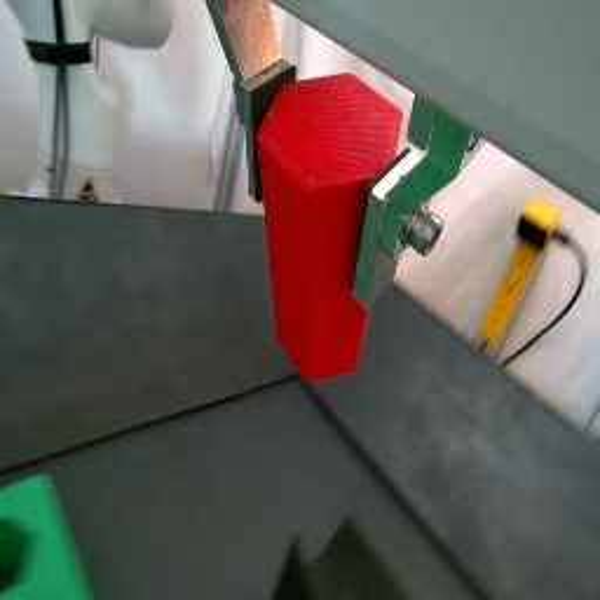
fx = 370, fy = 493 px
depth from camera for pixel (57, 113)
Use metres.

Looks like 0.513 metres.

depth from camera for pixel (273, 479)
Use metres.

Looks like 0.456 metres.

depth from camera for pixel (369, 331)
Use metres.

Looks like 0.612 metres.

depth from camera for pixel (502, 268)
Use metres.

Looks like 0.606 metres.

